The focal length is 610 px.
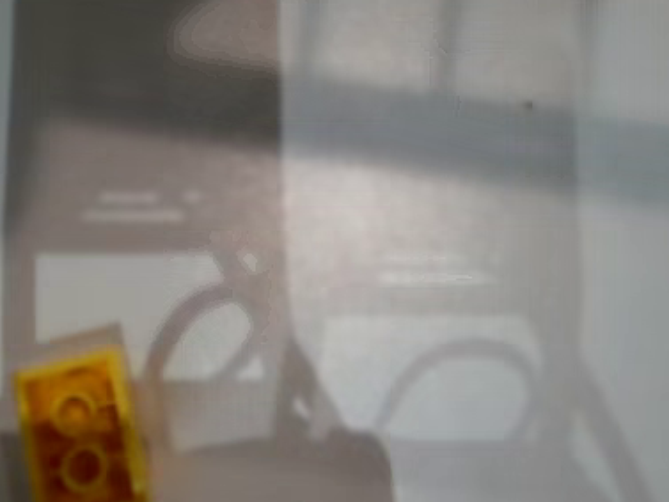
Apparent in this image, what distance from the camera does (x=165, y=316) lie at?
0.12 m

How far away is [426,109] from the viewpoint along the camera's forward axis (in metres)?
0.13

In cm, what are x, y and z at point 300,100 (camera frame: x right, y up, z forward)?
(-0.7, 3.1, 12.3)

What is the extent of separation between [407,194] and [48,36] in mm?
79

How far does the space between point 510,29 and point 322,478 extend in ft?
0.32

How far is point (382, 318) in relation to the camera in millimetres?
120

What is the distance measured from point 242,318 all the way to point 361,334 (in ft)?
0.07

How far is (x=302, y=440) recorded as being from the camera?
0.379 feet

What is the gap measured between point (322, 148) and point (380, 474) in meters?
0.06

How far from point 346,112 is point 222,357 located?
0.177 ft

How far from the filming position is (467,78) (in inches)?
5.02

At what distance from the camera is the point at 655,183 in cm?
13.1

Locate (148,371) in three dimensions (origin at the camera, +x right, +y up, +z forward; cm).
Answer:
(-3.5, -2.2, 11.3)

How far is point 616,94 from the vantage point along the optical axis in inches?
5.20

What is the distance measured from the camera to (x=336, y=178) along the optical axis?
122 mm

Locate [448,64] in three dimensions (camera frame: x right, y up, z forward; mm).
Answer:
(23, 38, 127)

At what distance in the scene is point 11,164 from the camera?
0.375 ft

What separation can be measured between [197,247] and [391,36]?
0.06 m
